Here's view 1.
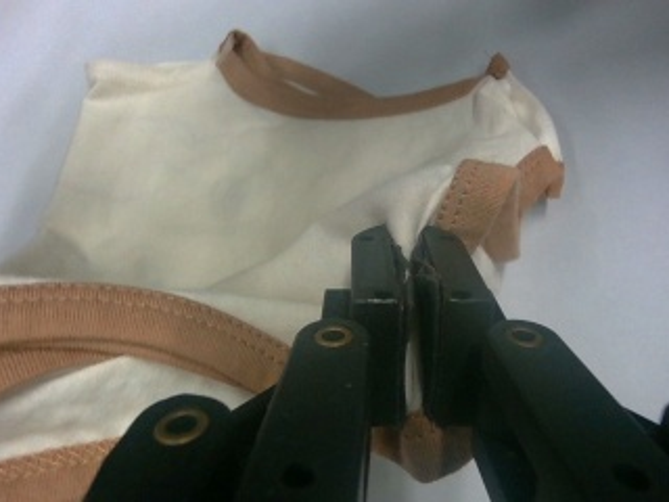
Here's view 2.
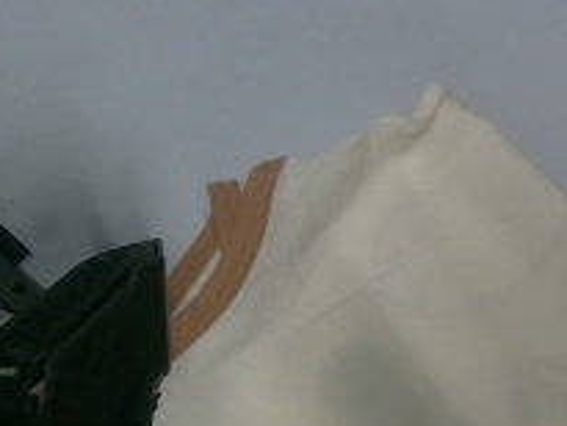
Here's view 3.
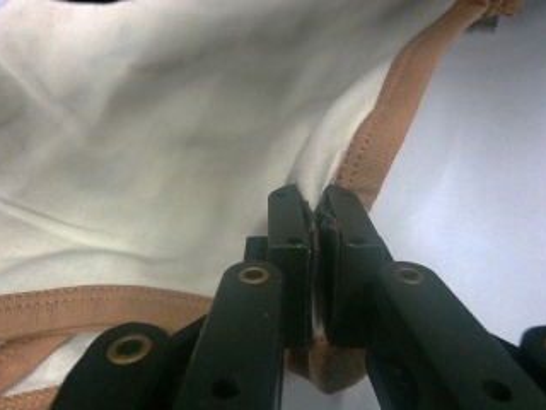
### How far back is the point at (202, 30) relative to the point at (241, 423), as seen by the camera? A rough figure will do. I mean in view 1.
20 cm

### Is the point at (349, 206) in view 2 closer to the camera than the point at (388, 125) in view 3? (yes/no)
No

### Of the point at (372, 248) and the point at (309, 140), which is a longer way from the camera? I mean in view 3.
The point at (309, 140)

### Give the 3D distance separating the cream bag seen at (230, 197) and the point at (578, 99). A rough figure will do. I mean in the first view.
15 cm

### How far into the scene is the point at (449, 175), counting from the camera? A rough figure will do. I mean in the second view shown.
22 cm

